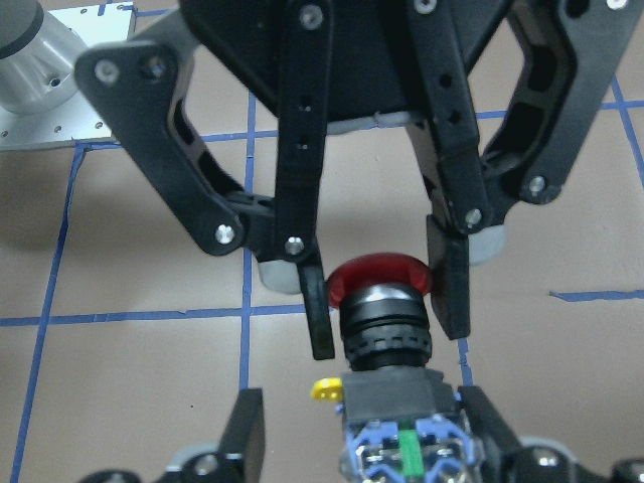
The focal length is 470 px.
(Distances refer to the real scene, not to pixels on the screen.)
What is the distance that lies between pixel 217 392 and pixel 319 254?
41.5cm

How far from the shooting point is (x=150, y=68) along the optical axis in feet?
0.366

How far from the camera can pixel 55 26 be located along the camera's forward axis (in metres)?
0.629

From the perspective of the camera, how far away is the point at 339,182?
0.583m

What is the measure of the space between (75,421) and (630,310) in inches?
24.03

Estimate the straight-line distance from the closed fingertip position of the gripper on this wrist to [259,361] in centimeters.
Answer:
37.1

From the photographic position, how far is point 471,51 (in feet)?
0.386

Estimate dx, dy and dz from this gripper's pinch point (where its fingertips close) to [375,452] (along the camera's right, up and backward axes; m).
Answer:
(0.003, -0.001, 0.028)

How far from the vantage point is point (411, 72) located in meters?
0.115

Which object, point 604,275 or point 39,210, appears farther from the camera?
point 39,210

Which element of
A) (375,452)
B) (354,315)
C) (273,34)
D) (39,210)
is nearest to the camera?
(273,34)

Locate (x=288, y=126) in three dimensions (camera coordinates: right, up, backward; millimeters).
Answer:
(-10, 28, -115)

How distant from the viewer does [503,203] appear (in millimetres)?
138

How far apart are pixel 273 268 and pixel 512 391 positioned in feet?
1.377

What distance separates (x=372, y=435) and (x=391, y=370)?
0.021 metres

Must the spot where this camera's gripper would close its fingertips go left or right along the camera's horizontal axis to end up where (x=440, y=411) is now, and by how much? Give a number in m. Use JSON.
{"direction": "right", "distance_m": 0.022}

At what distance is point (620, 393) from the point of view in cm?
46.3

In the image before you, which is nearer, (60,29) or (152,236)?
(152,236)

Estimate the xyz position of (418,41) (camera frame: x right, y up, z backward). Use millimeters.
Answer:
(21, 46, -109)

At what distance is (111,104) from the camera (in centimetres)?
11.3

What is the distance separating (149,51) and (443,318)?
0.120m

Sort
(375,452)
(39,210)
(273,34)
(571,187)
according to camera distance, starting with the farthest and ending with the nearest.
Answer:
(39,210) → (571,187) → (375,452) → (273,34)

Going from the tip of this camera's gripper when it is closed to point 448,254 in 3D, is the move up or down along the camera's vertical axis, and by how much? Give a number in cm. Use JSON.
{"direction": "up", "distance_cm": 5.5}

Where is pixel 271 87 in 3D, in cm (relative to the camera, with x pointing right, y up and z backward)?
(-1.4, 3.7, -11.3)

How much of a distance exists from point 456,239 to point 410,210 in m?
0.425

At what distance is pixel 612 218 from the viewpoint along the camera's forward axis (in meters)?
0.530

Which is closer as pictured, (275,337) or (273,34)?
(273,34)
